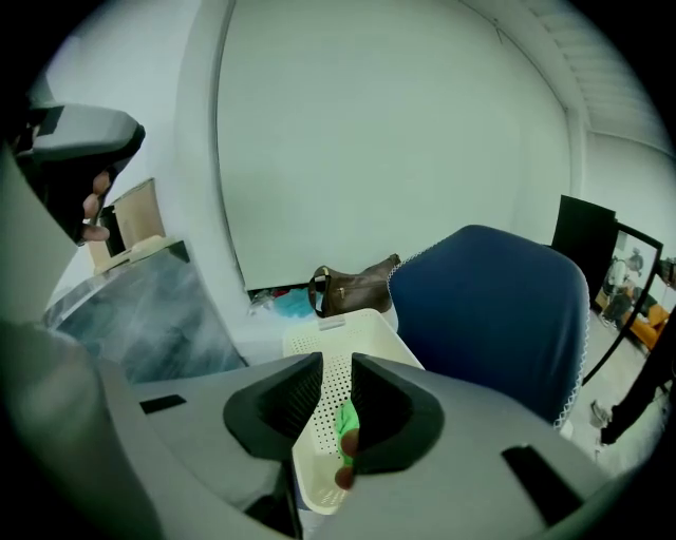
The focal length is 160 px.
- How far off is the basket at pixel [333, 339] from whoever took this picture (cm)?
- Roughly 41.3 centimeters
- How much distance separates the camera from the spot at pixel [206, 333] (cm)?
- Roughly 37.5 centimeters
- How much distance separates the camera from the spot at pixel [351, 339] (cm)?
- Roughly 42.8 centimeters
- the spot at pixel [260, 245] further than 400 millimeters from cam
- Yes
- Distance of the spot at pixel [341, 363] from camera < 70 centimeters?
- Yes
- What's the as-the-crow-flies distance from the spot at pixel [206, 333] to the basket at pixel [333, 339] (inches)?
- Roughly 15.0 inches
